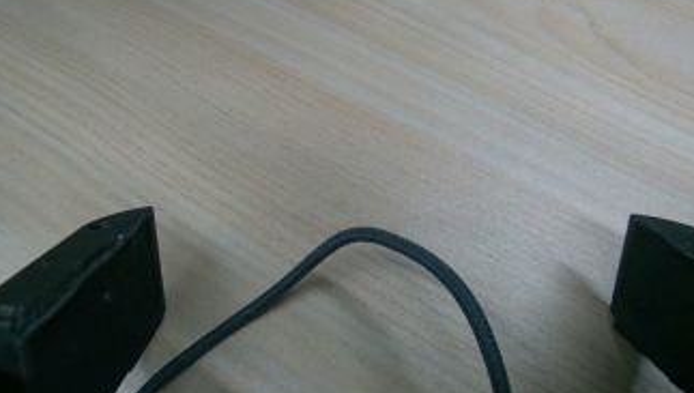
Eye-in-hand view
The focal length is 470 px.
A string stretched from pixel x=230, y=140 to pixel x=557, y=226 would measure 8.2 cm.
The camera sees pixel x=230, y=140 at a depth of 11.8 cm.
The camera is separated from pixel x=542, y=222 by 11.0 cm.
Comparing pixel x=222, y=372 with pixel x=555, y=65, the object at greater depth is pixel x=555, y=65.
